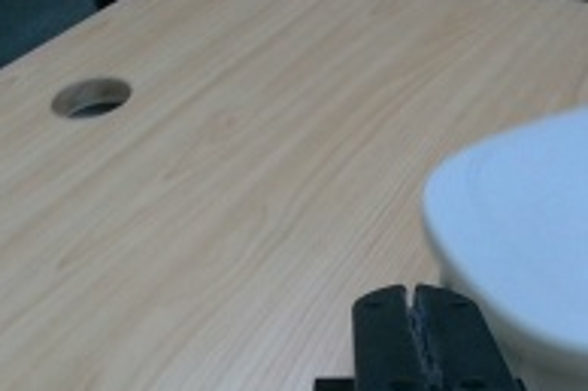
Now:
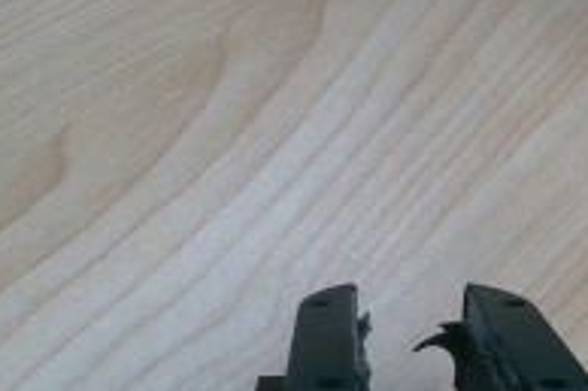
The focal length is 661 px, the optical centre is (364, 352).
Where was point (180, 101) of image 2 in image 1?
out of view
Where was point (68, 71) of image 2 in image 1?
out of view
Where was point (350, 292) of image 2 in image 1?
on the gripper
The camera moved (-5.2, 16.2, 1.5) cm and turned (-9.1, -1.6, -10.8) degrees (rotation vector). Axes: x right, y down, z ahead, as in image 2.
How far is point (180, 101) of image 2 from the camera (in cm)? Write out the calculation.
In image 1: out of view, so can't triangulate
Estimated depth ≈ 16.4 cm
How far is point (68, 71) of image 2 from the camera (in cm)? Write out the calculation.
In image 1: out of view, so can't triangulate
Estimated depth ≈ 16.7 cm
